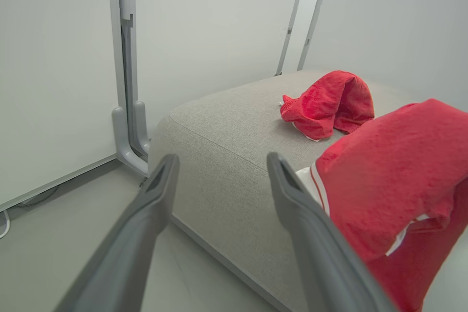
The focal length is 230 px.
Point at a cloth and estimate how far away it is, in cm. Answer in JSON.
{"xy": [405, 175], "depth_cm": 18.8}
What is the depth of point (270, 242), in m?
0.386
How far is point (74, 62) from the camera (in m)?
0.567
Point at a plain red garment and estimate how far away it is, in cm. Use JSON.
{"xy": [333, 106], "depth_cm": 41.8}
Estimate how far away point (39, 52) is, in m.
0.499
